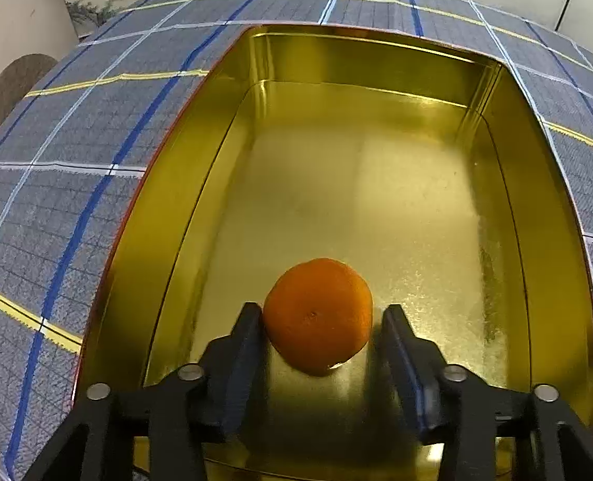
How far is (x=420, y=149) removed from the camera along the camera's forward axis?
0.180 m

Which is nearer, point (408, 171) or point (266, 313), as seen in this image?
point (266, 313)

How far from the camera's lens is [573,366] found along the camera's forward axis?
0.267 feet

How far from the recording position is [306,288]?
0.105 metres

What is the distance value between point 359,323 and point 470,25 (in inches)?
15.80

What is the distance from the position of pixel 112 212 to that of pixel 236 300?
0.316ft

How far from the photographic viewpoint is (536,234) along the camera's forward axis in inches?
4.90

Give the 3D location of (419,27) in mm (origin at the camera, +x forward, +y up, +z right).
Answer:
(273, 232, 130)

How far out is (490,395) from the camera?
6.1 cm

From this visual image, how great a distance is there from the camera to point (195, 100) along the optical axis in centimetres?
13.7

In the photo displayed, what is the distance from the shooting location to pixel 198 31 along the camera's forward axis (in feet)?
0.911

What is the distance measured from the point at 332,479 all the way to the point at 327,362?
5.4 centimetres

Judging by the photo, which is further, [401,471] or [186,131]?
[186,131]

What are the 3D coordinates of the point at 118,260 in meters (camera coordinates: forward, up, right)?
(0.101, -0.007, -0.063)

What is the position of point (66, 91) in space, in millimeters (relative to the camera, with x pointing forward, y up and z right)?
(246, 151, -246)

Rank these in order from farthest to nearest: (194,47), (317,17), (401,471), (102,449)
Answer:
(317,17) > (194,47) > (401,471) > (102,449)

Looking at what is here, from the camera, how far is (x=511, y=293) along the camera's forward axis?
0.436ft

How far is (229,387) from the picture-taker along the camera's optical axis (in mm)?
73

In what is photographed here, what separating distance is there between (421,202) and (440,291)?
0.164ft

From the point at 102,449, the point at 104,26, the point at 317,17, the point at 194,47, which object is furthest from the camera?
the point at 104,26

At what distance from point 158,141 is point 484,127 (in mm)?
225

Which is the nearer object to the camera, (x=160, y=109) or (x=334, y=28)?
(x=334, y=28)

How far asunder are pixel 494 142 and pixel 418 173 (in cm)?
6.6
